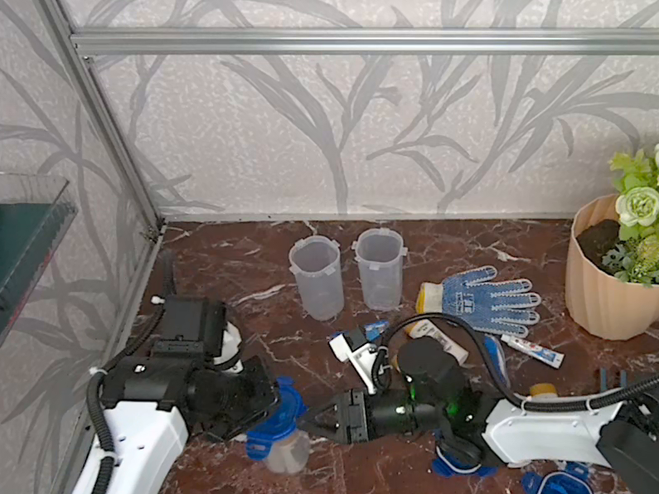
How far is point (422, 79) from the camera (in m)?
1.043
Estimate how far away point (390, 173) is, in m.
1.194
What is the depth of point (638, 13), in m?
0.958
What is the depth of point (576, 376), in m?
1.002
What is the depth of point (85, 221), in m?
1.050
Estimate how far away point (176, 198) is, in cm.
123.4
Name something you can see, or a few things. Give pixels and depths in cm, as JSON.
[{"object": "small white toothpaste tube", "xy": [555, 360], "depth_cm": 101.7}, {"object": "beige ribbed flower pot", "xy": [609, 306], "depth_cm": 95.2}]
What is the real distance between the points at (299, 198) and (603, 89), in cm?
61.7
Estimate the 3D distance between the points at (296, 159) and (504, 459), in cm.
71.9
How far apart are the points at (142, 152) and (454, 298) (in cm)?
64.3
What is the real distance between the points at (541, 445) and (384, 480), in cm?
34.5
